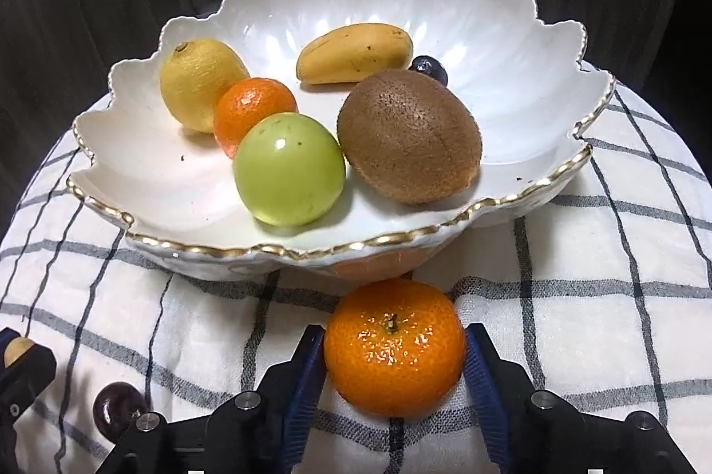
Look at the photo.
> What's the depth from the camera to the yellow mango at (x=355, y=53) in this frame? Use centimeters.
Somewhere near 19.4 cm.
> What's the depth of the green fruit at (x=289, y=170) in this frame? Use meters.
0.131 m.
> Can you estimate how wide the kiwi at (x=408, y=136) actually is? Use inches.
Maybe 2.1 in.
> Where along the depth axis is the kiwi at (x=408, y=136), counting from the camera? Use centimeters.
Depth: 12.9 cm.
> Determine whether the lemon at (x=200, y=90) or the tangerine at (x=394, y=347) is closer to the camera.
The tangerine is closer to the camera.
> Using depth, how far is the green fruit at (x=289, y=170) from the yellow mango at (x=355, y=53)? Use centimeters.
Looks like 10.9 cm.
